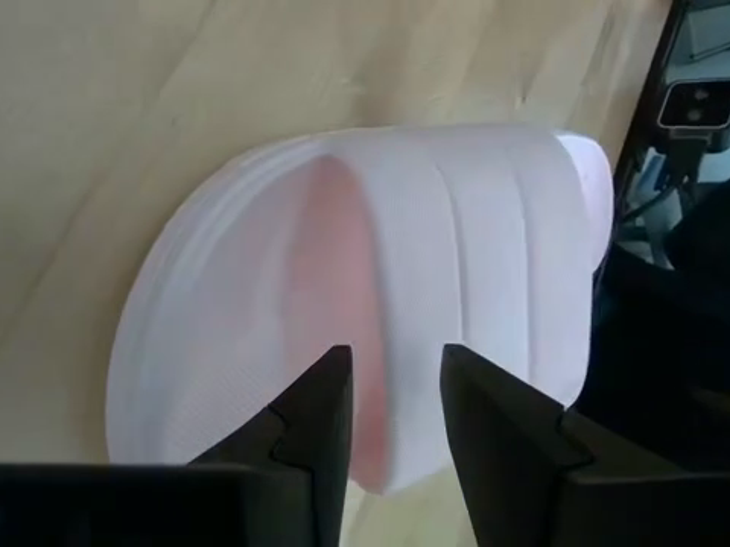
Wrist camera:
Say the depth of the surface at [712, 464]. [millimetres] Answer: 448
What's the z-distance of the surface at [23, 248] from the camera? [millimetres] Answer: 93
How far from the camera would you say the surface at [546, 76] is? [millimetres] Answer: 255
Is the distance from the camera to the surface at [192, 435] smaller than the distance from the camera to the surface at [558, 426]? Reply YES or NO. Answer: NO
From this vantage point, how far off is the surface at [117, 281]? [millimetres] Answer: 107
